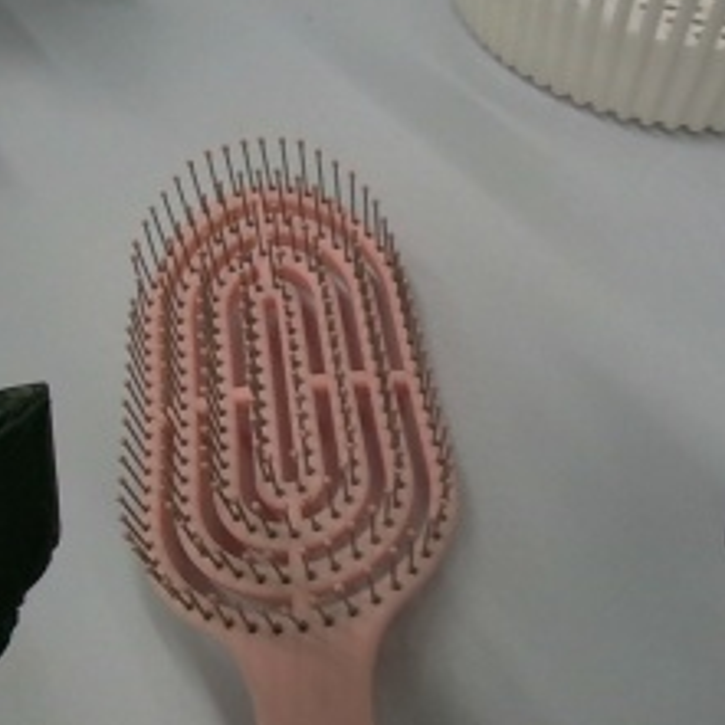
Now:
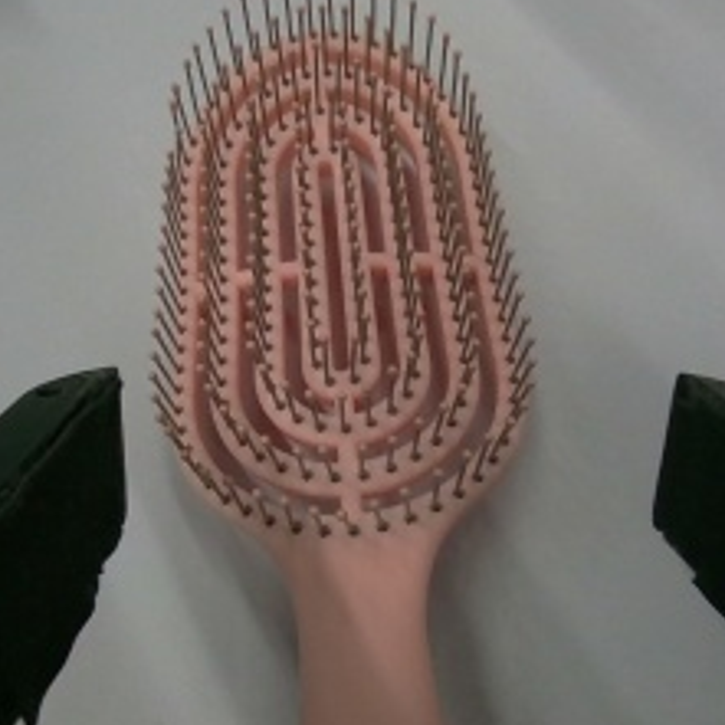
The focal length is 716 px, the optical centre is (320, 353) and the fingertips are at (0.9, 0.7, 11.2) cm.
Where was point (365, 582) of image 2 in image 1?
[315, 674]
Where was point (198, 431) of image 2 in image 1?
[164, 545]
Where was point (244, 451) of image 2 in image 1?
[205, 561]
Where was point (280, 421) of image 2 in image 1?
[236, 531]
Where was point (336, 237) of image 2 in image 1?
[281, 363]
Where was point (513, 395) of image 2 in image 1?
[443, 493]
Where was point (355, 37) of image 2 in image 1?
[290, 190]
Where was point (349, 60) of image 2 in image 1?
[285, 209]
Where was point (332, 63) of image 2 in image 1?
[271, 213]
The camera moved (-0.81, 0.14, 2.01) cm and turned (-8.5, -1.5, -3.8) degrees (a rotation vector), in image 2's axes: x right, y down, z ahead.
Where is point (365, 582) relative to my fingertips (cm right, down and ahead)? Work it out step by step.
In image 1: (315, 674)
Lens distortion: small
With the camera's turn undone = (315, 674) rotated by (8.5, 1.5, 3.8) degrees = (317, 553)
Parallax in x = 317 − 365 = -48 px
Pixels from centre = 317 − 320 = -3 px
Depth = (focal length × move right − pixels from centre × move ahead) ÷ parallax = (716 × (-0.81) − (-3) × 2.01) ÷ (-48) = (-579.96 − (-6.03)) ÷ (-48) = -573.93 ÷ (-48) = 12.0 cm
Right of the camera = (x − centre x) × depth ÷ focal length = (365 − 320) × 12.0 ÷ 716 = 0.8 cm
Down from the camera = (y − centre y) × depth ÷ focal length = (582 − 353) × 12.0 ÷ 716 = 3.8 cm
Offset = (right, down, depth) − fingertips = (0.8, 3.8, 12.0) − (0.9, 0.7, 11.2) = (-0.1, 3.1, 0.8) cm
Between the fingers? no
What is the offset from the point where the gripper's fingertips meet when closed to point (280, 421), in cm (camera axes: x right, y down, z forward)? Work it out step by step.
In image 1: (236, 531)
Lens distortion: small
With the camera's turn undone = (236, 531) rotated by (8.5, 1.5, 3.8) degrees = (249, 416)
Parallax in x = 249 − 280 = -31 px
Pixels from centre = 249 − 320 = -71 px
Depth = (focal length × move right − pixels from centre × move ahead) ÷ parallax = (716 × (-0.81) − (-71) × 2.01) ÷ (-31) = (-579.96 − (-142.71)) ÷ (-31) = -437.25 ÷ (-31) = 14.1 cm
Right of the camera = (x − centre x) × depth ÷ focal length = (280 − 320) × 14.1 ÷ 716 = -0.8 cm
Down from the camera = (y − centre y) × depth ÷ focal length = (421 − 353) × 14.1 ÷ 716 = 1.3 cm
Offset = (right, down, depth) − fingertips = (-0.8, 1.3, 14.1) − (0.9, 0.7, 11.2) = (-1.7, 0.6, 2.9) cm
Between the fingers? no
